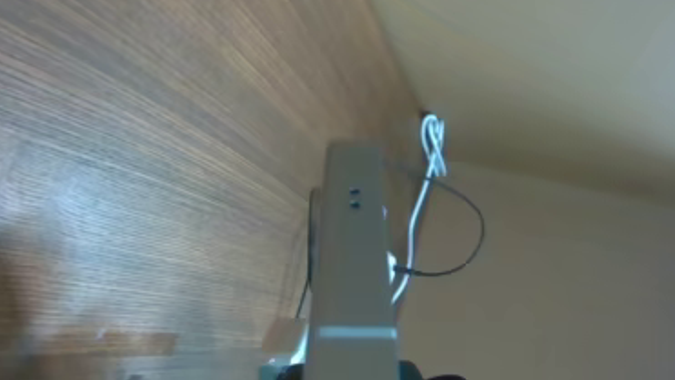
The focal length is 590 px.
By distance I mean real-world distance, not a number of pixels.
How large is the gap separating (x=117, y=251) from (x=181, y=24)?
142 millimetres

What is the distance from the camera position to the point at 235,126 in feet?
1.458

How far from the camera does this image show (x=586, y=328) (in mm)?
1027

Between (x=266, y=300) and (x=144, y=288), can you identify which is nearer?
(x=144, y=288)

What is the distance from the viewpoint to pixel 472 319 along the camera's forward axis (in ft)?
3.586

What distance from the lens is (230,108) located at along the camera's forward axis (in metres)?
0.432

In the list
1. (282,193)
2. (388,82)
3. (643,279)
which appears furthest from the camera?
(643,279)

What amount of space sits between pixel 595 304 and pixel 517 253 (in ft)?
0.522

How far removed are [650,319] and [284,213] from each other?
2.495ft

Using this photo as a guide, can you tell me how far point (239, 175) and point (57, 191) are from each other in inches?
7.00

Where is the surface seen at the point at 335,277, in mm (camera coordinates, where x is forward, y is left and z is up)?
(93, 0, -14)

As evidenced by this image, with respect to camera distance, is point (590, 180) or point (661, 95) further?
point (590, 180)

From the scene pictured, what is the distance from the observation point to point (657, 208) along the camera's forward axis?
1022 mm

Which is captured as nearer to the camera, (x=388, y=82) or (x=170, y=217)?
(x=170, y=217)

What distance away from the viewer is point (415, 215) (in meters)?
1.078

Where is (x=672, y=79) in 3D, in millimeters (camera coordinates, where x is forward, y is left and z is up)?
(627, -364, 120)

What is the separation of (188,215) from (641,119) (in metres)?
0.608

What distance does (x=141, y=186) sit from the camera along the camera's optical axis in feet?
1.180

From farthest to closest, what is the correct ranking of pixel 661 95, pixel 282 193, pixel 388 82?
pixel 388 82
pixel 661 95
pixel 282 193

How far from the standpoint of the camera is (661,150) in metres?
0.822

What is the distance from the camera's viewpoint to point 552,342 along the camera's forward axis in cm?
104.2

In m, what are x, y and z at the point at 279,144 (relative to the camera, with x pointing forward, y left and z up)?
(0.519, 0.051, 0.040)

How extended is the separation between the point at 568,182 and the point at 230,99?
32.53 inches
